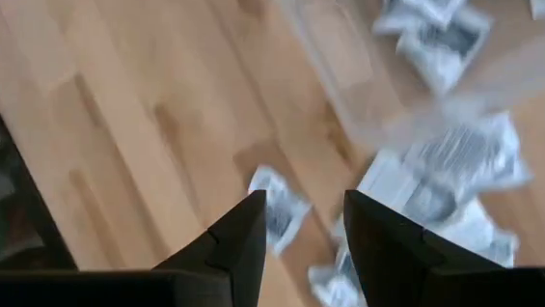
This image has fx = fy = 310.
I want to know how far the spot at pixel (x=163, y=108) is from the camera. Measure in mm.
I'd say 251 mm.
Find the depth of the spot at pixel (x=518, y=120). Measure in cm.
Around 20 cm.
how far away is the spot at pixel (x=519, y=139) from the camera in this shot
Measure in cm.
That's 20 cm.
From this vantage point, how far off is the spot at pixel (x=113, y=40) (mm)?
The camera is 253 mm from the spot at pixel (x=113, y=40).
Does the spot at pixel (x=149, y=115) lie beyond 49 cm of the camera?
No.
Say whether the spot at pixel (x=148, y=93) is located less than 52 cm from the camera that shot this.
Yes.
